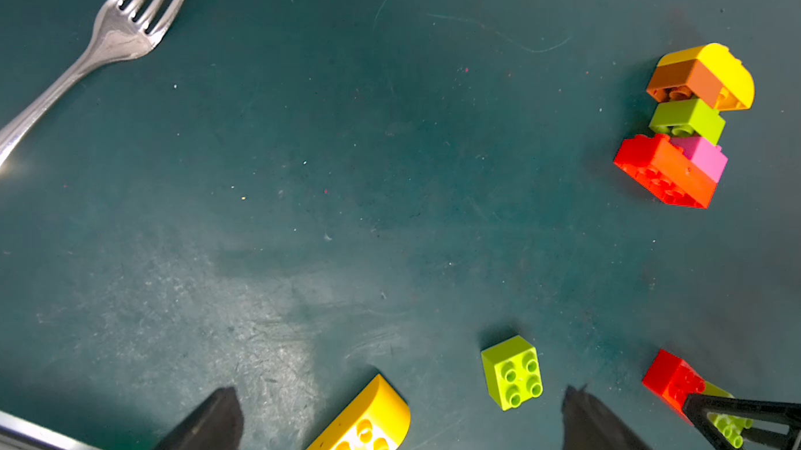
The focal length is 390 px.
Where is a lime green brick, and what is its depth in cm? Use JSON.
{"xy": [512, 371], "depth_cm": 24.6}
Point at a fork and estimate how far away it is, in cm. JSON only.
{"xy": [127, 34], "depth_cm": 18.8}
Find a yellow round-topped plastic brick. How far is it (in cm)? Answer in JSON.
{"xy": [362, 438], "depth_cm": 22.0}
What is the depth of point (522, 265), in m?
0.27
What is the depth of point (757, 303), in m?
0.34
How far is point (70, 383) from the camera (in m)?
0.19
